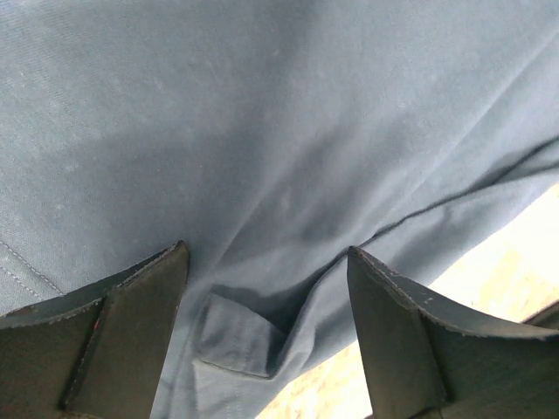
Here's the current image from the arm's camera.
camera to pixel <304, 280> distance pls
Answer: around 189 mm
which is deeper pixel <502, 27> or pixel <526, 117>
Answer: pixel <526, 117>
dist pixel <526, 117> to pixel <304, 280>?
Answer: around 173 mm
Let me know the depth of pixel <100, 287>.
Answer: around 93 mm
What depth would a depth sensor at the camera report for pixel <269, 54>?
Answer: around 133 mm
Looking at this photo, what's the depth of pixel <488, 129>?
Answer: around 203 mm
Guess how far pixel <80, 223> is from the lens.
Answer: around 130 mm
